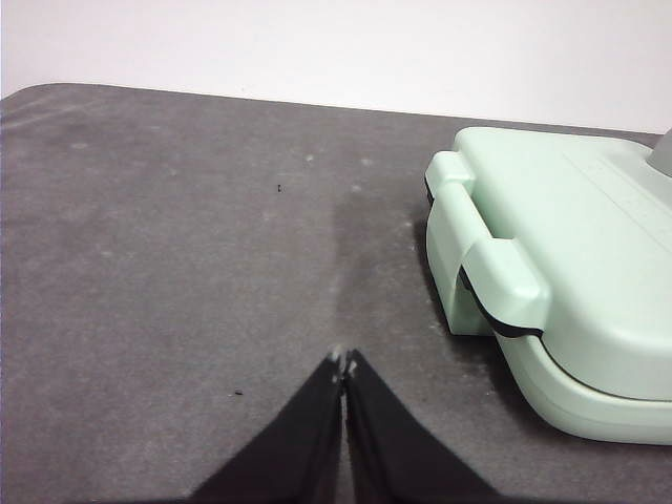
Could you estimate how far the point at <155, 449> is from the camera? In mm, please. A rough figure will do. Answer in JSON.
=> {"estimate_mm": 227}
Could you estimate how far the point at <243, 184> is from the camera? In mm, please. A rough figure will do. Answer in JSON.
=> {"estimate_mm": 461}
Could you estimate how far the point at <471, 371> is from the camera? In mm, please. A rough figure will do. Answer in JSON.
=> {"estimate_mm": 286}
Could you estimate how far the point at <307, 159> is from the camera? In mm, please. A rough figure will do. Answer in JSON.
=> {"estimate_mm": 528}
Could you estimate how far the point at <645, 174> is from the camera? In mm, please. A rough figure will do. Answer in JSON.
=> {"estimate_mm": 327}
Could you estimate how far the point at <145, 413> is from the camera? In mm, please. A rough figure will do. Answer in JSON.
=> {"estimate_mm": 243}
